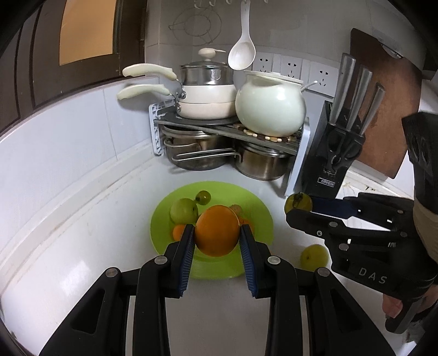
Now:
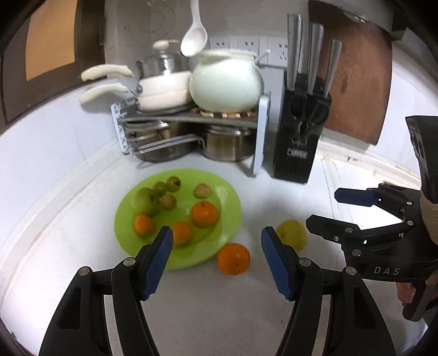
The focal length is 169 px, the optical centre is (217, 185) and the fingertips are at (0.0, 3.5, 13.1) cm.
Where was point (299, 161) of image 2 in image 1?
[327, 188]
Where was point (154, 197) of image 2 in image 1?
[195, 209]
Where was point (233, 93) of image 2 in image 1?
[277, 118]
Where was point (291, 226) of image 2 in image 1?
[315, 250]
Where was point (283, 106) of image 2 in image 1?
[322, 138]
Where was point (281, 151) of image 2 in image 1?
[312, 177]
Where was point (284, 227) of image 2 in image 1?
[309, 250]
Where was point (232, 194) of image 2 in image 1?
[264, 213]
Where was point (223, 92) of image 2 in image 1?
[269, 115]
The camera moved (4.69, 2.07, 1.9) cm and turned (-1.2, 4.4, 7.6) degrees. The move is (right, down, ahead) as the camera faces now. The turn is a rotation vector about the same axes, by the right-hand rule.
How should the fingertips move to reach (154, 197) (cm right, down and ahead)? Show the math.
Match in image 1: (195, 209)
Lens distortion: too large to triangulate
Depth by eye ≈ 26.9 cm
Right of the camera ≈ -10.5 cm
Down from the camera ≈ 2.0 cm
From the fingertips = (right, down, depth) - fingertips = (-10.5, 2.0, 26.9) - (0.0, 3.5, 13.1) = (-10.5, -1.5, 13.8) cm
Would the fingertips close on that exact spot? no
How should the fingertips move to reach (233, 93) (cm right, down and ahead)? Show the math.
Match in image 1: (277, 118)
Lens distortion: too large to triangulate
Depth by eye ≈ 26.9 cm
Right of the camera ≈ 2.8 cm
Down from the camera ≈ -16.6 cm
From the fingertips = (right, down, depth) - fingertips = (2.8, -16.6, 26.9) - (0.0, 3.5, 13.1) = (2.8, -20.1, 13.8) cm
Would the fingertips close on that exact spot? no
